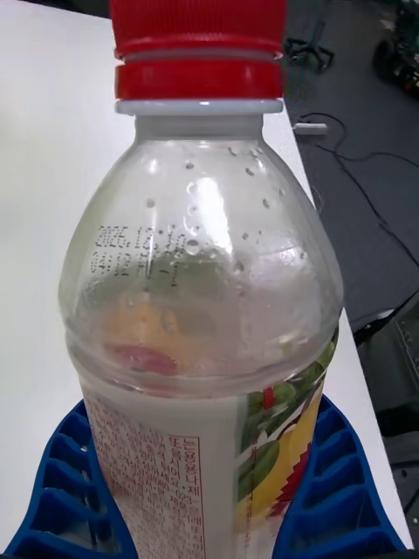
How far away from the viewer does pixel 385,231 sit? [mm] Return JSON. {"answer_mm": 1693}
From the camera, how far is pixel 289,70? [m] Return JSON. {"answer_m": 2.533}
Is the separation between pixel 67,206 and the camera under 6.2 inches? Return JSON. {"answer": false}
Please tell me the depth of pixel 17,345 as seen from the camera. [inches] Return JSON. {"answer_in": 11.2}
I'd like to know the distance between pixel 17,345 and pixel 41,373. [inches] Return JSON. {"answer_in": 1.3}
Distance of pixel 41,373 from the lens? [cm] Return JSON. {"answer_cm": 27.6}
